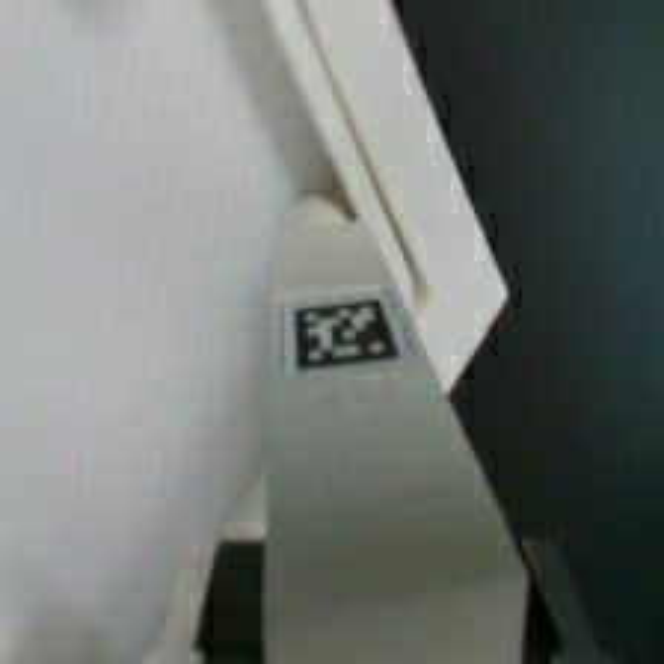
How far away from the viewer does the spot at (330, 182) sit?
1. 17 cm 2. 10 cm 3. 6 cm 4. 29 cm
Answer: 1
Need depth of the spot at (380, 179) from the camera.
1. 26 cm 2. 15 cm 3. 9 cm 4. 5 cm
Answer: 2
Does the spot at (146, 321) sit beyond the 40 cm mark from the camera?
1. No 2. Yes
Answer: 1
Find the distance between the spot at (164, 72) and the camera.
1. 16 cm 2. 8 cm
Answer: 1
